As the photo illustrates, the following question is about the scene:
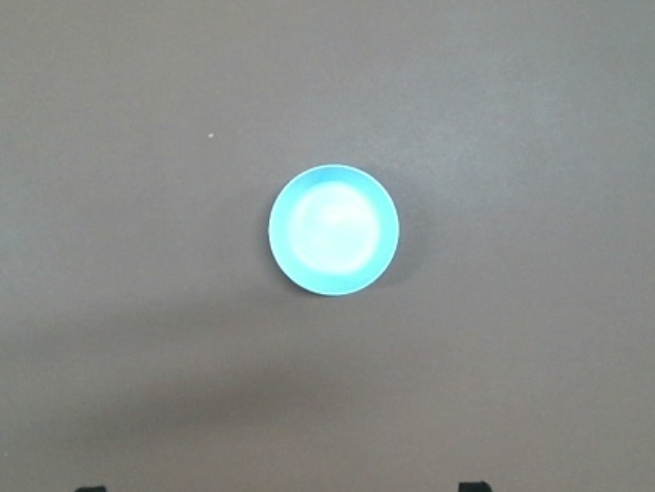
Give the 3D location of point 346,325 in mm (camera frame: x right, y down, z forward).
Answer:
(19, 81, 596)

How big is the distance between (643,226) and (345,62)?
13.15 inches

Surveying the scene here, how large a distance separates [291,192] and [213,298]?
135 millimetres

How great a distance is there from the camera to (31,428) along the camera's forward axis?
60.8cm

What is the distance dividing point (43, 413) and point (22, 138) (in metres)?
0.28

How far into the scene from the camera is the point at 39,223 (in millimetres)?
597

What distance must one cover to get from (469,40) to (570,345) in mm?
316

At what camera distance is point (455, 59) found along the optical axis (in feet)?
1.90

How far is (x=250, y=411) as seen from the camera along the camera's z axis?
23.73 inches

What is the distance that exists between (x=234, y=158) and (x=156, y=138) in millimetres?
80

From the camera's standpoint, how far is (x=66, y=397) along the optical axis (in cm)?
60.6

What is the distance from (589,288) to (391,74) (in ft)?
0.95

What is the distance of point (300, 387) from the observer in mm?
600

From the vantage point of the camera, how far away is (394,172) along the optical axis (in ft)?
1.93

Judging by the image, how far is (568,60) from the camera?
22.74 inches

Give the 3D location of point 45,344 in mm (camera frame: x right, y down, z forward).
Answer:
(-292, 102, 603)

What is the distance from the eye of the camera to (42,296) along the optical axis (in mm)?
601

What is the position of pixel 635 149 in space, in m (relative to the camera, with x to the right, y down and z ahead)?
(0.300, -0.093, 0.581)
